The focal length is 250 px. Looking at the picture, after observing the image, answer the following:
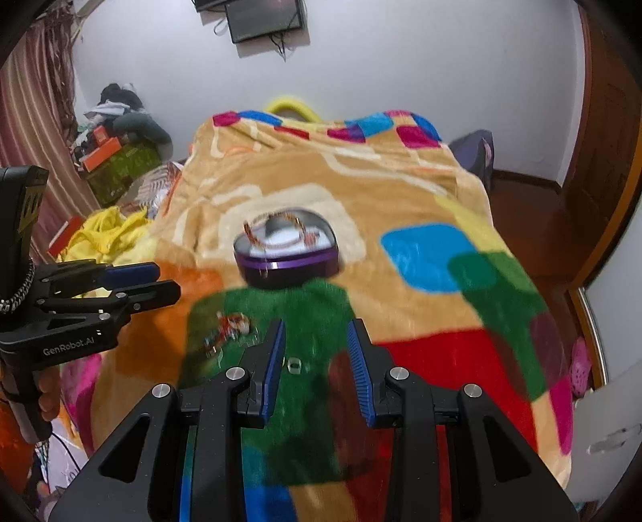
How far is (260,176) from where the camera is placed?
37.6cm

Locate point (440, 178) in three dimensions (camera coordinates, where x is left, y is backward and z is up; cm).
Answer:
(-25.3, -42.3, 17.3)

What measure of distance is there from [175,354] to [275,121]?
745 millimetres

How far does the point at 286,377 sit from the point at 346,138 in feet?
2.30

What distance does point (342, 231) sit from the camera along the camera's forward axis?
284 mm

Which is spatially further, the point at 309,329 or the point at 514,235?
the point at 514,235

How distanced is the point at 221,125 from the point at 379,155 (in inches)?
18.32

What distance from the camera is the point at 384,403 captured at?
0.07 meters

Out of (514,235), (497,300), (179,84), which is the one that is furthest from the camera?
(179,84)

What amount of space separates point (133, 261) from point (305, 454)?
0.29 metres

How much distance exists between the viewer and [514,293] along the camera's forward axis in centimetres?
19.0

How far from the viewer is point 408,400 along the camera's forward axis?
64 mm

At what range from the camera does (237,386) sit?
6.8 cm

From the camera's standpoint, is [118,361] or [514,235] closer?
[118,361]

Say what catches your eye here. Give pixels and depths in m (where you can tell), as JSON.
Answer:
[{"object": "bare wood floor", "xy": [529, 224]}, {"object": "screen", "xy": [265, 17]}, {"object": "clear ring", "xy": [295, 365]}, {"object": "box", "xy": [287, 266], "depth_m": 0.215}, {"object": "tangled jewelry", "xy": [231, 326], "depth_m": 0.207}]

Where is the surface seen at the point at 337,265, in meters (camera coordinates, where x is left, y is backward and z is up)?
(-0.023, -0.230, 0.000)

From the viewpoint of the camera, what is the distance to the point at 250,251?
0.763 feet

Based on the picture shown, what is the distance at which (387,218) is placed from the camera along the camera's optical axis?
285 millimetres
